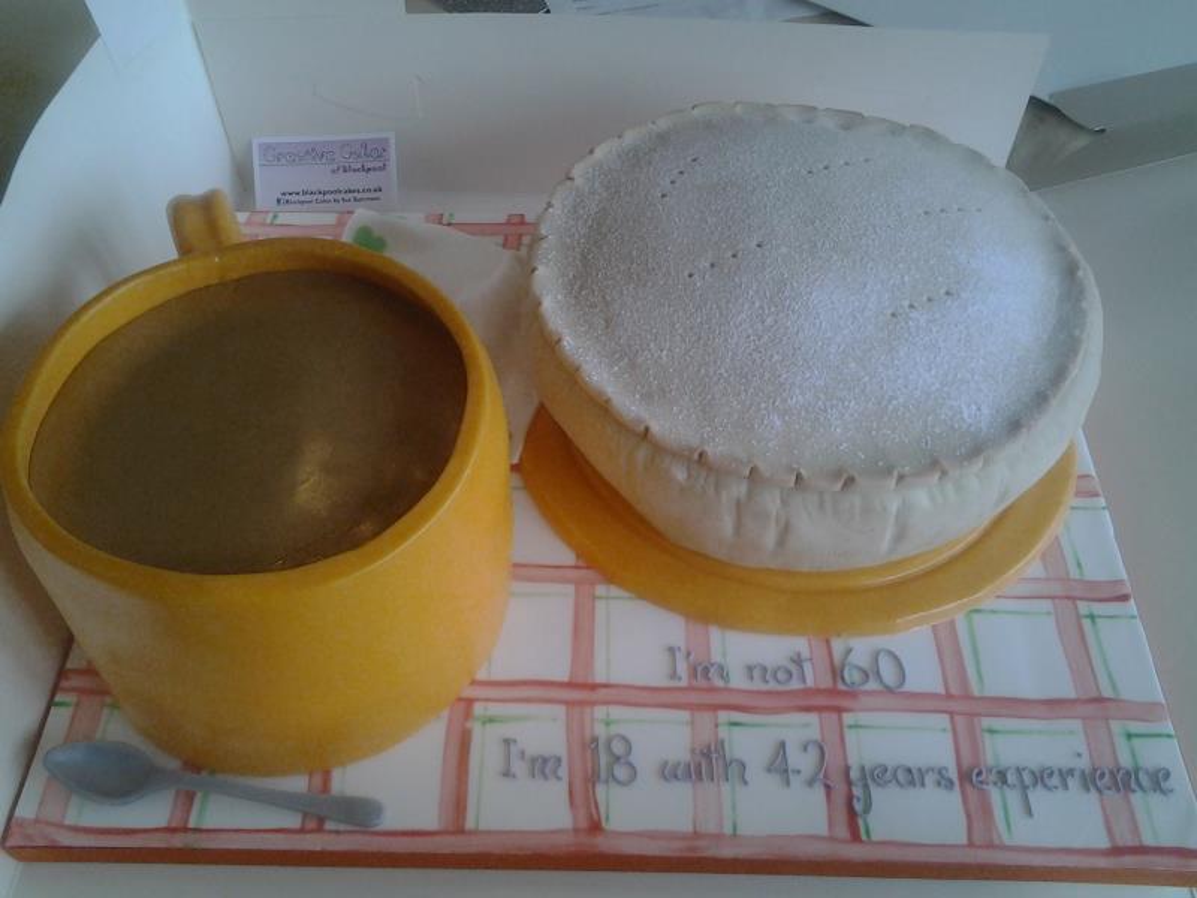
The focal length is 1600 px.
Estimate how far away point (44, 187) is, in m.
0.705
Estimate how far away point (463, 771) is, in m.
0.669
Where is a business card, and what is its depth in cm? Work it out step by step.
Position in the image: (325, 172)
Edges: (253, 174), (397, 172)
Apparent size = √((397 - 253)² + (174 - 172)²) = 144 px
Physical size ≈ 8.1 cm
Depth = focal length × physical size / apparent size = 1600 × 8.1 / 144 = 90.0 cm
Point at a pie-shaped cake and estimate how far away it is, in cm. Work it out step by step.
Position in the image: (810, 333)
Edges: (531, 283), (1093, 382)
Apparent size = √((1093 - 531)² + (382 - 283)²) = 571 px
Physical size ≈ 24.5 cm
Depth = focal length × physical size / apparent size = 1600 × 24.5 / 571 = 68.7 cm
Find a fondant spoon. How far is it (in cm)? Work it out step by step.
Position in the image: (150, 776)
Edges: (45, 761), (380, 814)
Apparent size = √((380 - 45)² + (814 - 761)²) = 339 px
Physical size ≈ 14.0 cm
Depth = focal length × physical size / apparent size = 1600 × 14.0 / 339 = 66.1 cm
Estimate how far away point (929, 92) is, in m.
0.875
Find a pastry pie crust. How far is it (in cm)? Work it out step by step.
Position in the image: (778, 476)
Edges: (536, 368), (1066, 445)
Apparent size = √((1066 - 536)² + (445 - 368)²) = 536 px
Physical size ≈ 22.4 cm
Depth = focal length × physical size / apparent size = 1600 × 22.4 / 536 = 66.9 cm
